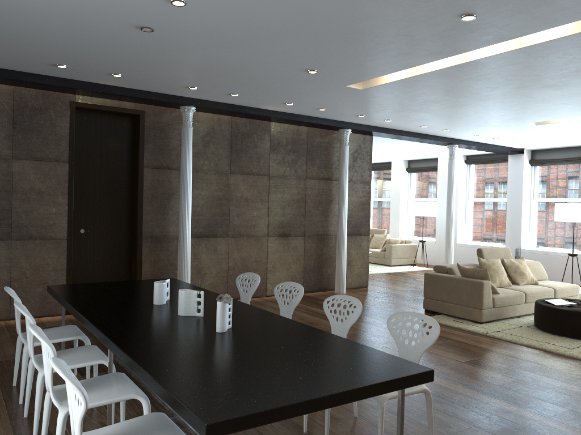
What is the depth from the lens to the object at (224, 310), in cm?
307.6
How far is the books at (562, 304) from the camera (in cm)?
641.5
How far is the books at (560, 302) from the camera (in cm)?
641.5
